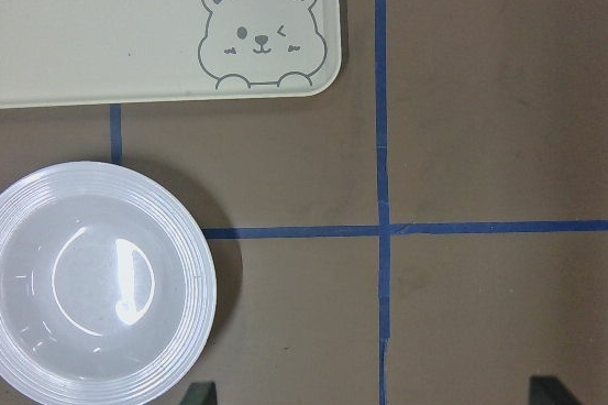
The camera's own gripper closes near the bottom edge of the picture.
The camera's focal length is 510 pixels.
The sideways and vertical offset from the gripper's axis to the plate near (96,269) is 23.1 cm left and 3.5 cm down.
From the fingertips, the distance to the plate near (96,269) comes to 38.8 cm.
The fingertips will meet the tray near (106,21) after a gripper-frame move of 21.8 cm left, 19.0 cm up and 32.4 cm forward.
